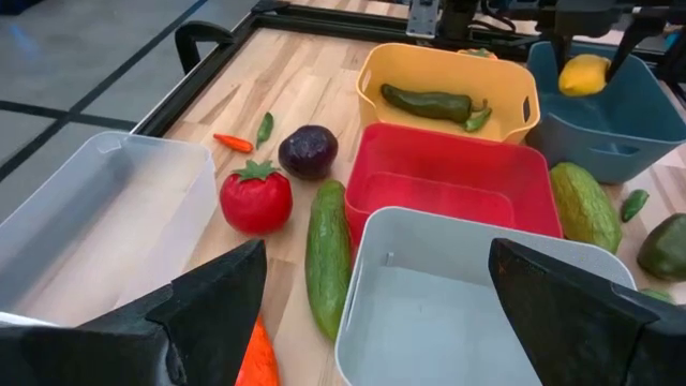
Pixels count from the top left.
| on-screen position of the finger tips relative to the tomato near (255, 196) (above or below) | below |
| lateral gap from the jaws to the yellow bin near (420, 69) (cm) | right by 9.3 |
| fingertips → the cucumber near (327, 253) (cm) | 19.0 |
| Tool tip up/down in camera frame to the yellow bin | up |
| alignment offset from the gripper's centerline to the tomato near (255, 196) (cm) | left by 9.2, down by 5.0 |
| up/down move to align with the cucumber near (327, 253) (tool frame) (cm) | down by 9.0 |
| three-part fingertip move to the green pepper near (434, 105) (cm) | right by 10.8, up by 1.1, forward by 38.9 |
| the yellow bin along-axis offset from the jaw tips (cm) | 42.2 |
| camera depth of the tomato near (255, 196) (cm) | 31.0 |
